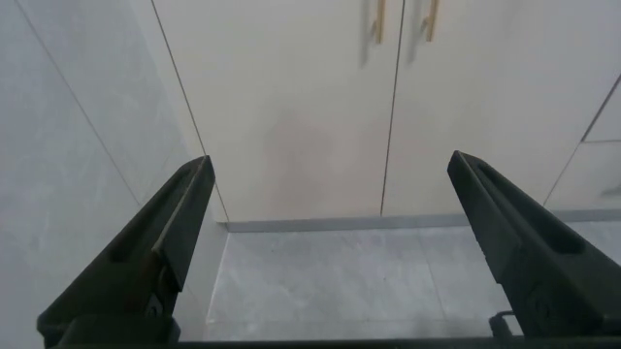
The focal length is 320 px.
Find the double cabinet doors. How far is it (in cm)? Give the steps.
Location: (291, 115)
Edge pixels: (191, 110), (596, 110)
Size in pixels = 596 − 191 = 405 px
Real size ≈ 77.0 cm
Depth = focal length × real size / size in pixels = 320 × 77.0 / 405 = 60.8 cm
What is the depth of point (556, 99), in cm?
59.0
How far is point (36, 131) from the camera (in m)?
0.332
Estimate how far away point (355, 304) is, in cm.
73.2
